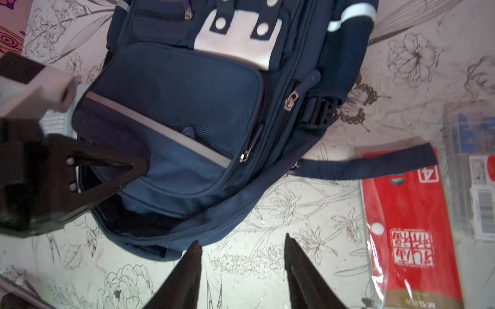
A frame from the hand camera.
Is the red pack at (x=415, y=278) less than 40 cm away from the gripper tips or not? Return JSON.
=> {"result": true}
